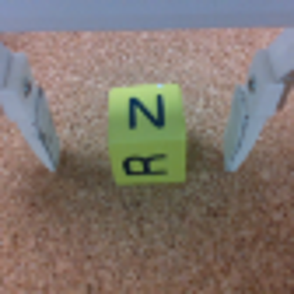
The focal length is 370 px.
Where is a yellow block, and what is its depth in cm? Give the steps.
Pixel: (148, 134)
Opposite edges: (110, 134), (183, 134)
Span in pixels = 183 − 110 = 73 px
True span ≈ 3.1 cm
Depth = focal length × true span / span in pixels = 370 × 3.1 / 73 = 15.7 cm
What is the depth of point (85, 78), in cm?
21.7
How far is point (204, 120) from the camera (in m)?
0.19
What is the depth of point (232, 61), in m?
0.22
